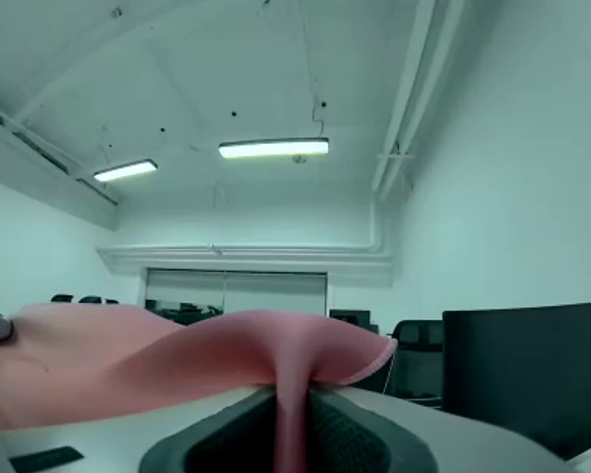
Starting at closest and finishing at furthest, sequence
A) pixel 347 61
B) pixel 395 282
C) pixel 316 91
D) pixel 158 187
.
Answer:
pixel 347 61 → pixel 316 91 → pixel 395 282 → pixel 158 187

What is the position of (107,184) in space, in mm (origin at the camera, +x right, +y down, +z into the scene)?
(-3790, -1145, 4004)

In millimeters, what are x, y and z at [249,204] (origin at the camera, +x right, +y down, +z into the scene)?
(-753, -531, 3834)

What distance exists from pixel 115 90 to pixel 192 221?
233.7 centimetres

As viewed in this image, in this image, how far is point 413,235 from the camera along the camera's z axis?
2628mm

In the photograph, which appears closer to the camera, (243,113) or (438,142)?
(438,142)

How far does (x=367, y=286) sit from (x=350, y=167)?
1791mm

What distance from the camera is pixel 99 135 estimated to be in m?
2.793

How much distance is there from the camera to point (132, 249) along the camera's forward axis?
3.525 meters

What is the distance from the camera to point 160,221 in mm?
4057

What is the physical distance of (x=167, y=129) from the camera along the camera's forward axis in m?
2.849

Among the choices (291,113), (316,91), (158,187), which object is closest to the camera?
(316,91)

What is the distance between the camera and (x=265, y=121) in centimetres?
274.7

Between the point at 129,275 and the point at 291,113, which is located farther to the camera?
the point at 129,275

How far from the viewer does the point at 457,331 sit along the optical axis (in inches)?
13.11

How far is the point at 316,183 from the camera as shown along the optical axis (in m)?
3.773

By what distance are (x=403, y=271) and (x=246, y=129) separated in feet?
9.058

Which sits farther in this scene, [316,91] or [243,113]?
[243,113]

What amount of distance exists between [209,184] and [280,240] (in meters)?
1.656

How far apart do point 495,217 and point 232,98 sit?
8.892 feet

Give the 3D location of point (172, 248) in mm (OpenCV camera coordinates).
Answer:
(-1926, 151, 3414)

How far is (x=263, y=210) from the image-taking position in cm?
376.9

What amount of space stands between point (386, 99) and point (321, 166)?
1.315 meters
